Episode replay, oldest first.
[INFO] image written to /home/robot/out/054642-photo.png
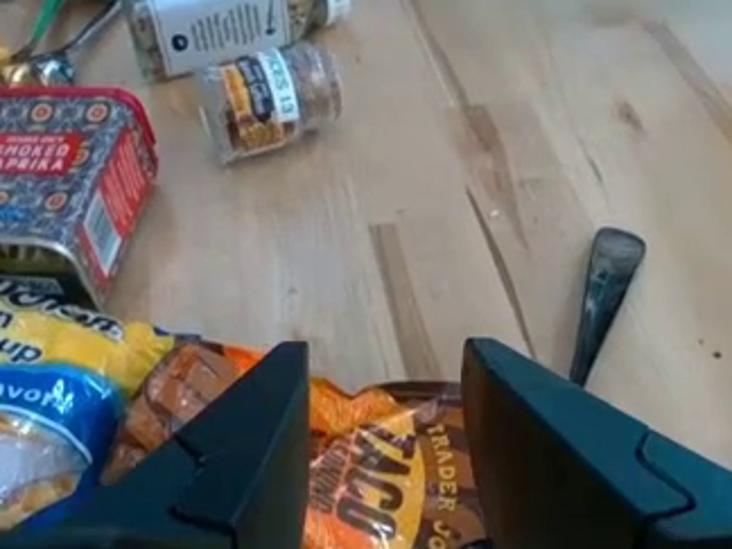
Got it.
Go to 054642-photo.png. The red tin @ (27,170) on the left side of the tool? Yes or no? Yes.
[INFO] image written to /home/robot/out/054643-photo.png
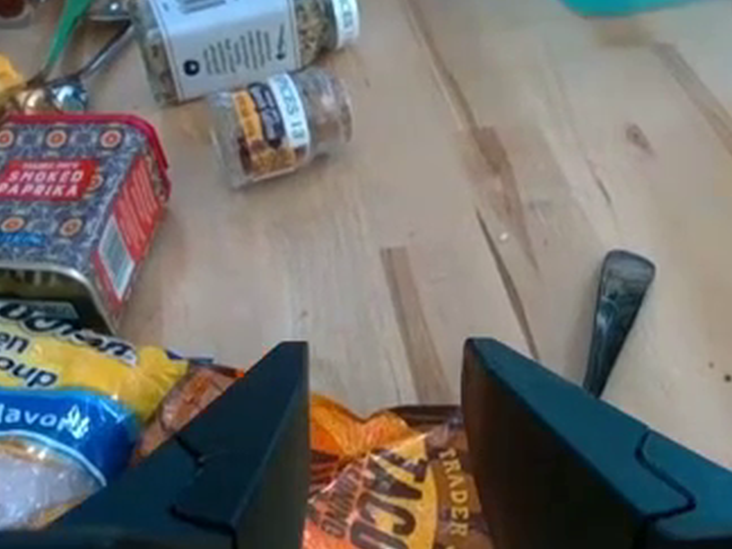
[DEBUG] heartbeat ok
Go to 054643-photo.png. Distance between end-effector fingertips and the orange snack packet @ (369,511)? 118 millimeters.
